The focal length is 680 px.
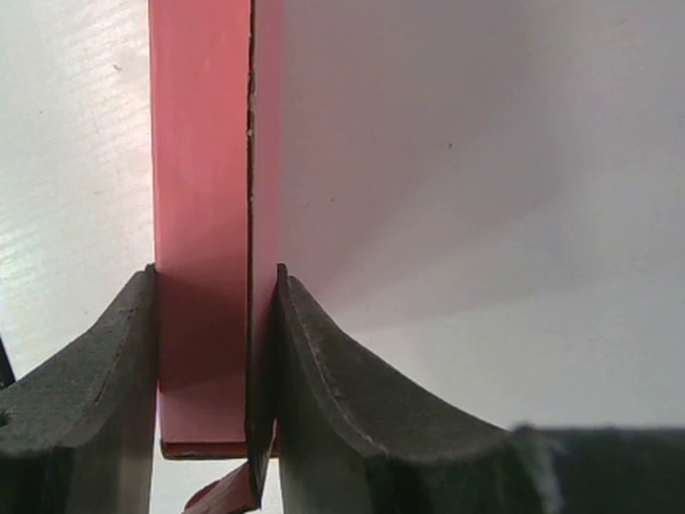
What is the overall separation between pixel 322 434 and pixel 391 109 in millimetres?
145

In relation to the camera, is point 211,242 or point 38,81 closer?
point 211,242

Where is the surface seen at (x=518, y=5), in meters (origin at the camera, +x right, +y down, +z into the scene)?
(0.048, -0.071, 0.196)

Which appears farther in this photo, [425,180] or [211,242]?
[425,180]

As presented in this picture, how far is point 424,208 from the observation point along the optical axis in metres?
0.21

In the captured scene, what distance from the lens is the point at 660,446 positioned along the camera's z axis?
0.119 ft

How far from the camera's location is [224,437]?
140 millimetres

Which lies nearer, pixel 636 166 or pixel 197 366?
pixel 197 366

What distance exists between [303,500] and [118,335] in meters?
0.04

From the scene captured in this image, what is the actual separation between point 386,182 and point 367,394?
13.1 centimetres

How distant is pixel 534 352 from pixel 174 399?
0.386ft

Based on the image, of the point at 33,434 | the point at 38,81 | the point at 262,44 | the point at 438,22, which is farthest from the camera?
the point at 38,81

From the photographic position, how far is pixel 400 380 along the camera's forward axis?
0.09m

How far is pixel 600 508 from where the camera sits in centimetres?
3.4

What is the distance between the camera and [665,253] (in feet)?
0.67

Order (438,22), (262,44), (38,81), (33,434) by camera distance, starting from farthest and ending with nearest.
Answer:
(38,81) > (438,22) > (262,44) > (33,434)

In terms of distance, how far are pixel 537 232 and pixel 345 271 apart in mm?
57

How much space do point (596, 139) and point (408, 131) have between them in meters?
0.05

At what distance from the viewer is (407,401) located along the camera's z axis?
0.09 m

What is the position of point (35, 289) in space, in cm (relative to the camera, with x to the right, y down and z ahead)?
(-11.2, 1.2, 23.5)

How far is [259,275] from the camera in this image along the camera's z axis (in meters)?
0.14

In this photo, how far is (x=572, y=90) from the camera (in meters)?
0.20

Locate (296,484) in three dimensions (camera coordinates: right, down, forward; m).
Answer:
(-0.007, 0.032, 0.099)
